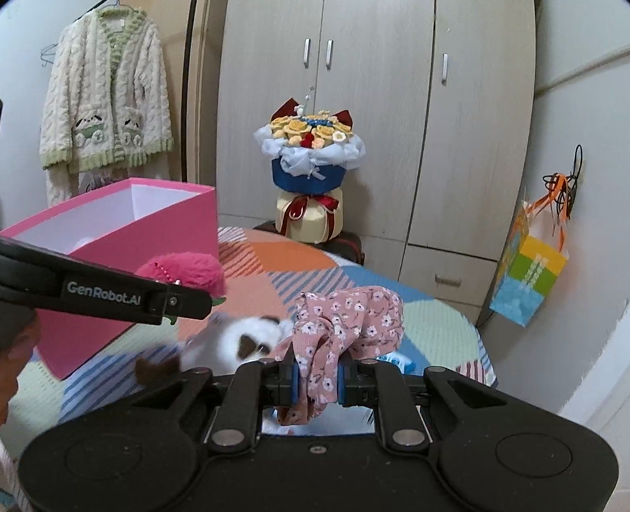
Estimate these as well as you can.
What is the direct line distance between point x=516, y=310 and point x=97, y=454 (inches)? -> 27.8 inches.
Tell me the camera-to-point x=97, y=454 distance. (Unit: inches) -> 1.6 inches.
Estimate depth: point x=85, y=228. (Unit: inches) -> 14.9 inches.
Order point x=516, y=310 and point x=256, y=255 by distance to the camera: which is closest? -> Point x=256, y=255.
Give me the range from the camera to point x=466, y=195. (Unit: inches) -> 34.7 inches.
